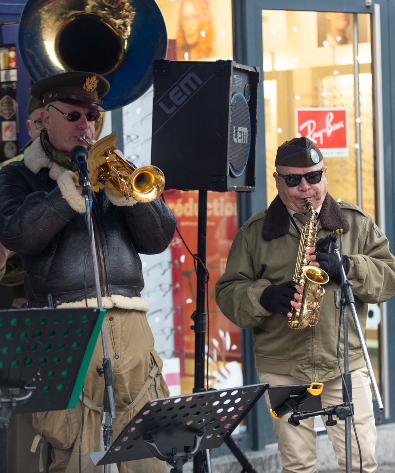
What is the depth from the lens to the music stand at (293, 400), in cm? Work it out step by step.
Opposite edges: (267, 391), (323, 386)
Actual size parallel to the image plane ≈ 23.6 cm
Apparent size = √((323 - 267)² + (391 - 386)²) = 56 px
Focal length ≈ 1180 px
Distance = focal length × actual size / apparent size = 1180 × 23.6 / 56 = 497.3 cm
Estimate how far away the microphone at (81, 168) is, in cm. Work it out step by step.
Opposite edges: (78, 145), (81, 185)
Actual size parallel to the image plane ≈ 16.2 cm
Apparent size = √((81 - 78)² + (185 - 145)²) = 40 px
Distance = focal length × actual size / apparent size = 1180 × 16.2 / 40 = 477.9 cm
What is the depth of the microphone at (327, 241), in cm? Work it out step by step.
Opposite edges: (315, 249), (341, 235)
Actual size parallel to the image plane ≈ 13.2 cm
Apparent size = √((341 - 315)² + (249 - 235)²) = 30 px
Distance = focal length × actual size / apparent size = 1180 × 13.2 / 30 = 519.2 cm
